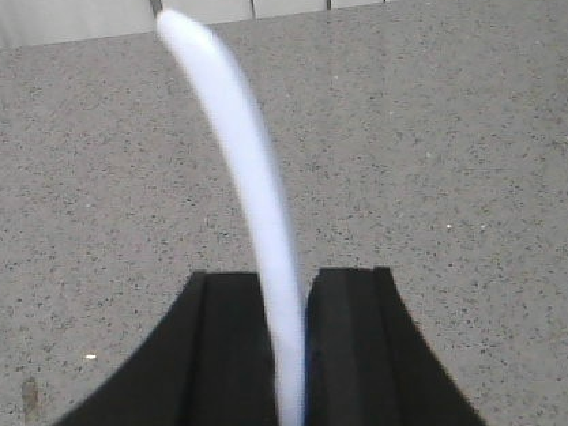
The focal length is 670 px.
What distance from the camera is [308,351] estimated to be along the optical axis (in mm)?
97

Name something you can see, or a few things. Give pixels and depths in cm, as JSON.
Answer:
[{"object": "spoon", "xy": [236, 135], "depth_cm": 9.1}]

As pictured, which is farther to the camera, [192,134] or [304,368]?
[192,134]

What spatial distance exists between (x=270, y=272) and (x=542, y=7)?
26.41 inches

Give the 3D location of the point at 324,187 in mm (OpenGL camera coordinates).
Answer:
(32, 20, -523)

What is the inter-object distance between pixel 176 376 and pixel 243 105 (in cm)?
3.5

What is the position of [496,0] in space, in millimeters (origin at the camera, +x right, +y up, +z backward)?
(223, 222, -686)

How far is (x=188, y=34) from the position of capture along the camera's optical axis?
0.089 meters

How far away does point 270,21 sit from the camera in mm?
694

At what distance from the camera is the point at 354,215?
50.1cm

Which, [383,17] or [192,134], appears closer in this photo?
[192,134]

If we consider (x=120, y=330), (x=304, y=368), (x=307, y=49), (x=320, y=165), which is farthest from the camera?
(x=307, y=49)

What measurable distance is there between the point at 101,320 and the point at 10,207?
144 mm

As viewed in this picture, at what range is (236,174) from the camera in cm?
9.3

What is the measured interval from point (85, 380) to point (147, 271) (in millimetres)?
85

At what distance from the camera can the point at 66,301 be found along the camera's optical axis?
0.470 metres

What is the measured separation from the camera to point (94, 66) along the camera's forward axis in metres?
0.660

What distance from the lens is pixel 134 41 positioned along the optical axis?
2.250 ft
